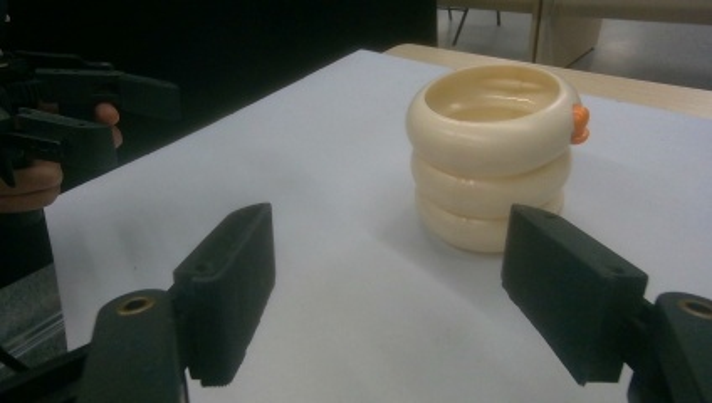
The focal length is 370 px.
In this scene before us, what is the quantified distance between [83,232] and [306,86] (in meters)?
0.333

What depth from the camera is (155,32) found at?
1.660 ft

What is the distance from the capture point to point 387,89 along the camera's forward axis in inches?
18.67

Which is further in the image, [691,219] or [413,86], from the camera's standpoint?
[413,86]

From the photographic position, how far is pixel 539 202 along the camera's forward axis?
8.66 inches

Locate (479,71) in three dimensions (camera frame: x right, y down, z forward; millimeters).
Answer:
(88, -93, 260)

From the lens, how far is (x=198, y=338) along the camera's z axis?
2.64 inches

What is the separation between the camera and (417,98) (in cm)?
23.5

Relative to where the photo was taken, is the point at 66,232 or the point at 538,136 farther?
the point at 66,232

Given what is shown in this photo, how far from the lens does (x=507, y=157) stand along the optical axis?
199 mm

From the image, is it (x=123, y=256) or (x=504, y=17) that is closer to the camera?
(x=123, y=256)

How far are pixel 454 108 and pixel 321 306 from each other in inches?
6.74

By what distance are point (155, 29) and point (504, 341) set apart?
56.8cm

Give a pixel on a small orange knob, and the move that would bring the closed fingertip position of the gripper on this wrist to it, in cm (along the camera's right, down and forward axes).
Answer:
(580,123), offset (11.4, -4.9, 8.5)

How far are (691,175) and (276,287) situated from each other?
0.321m

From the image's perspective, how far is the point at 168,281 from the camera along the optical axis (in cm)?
29.1

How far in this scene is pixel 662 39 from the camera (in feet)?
6.645

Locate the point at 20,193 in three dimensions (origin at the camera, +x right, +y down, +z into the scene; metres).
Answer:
(-0.226, -0.005, 0.245)
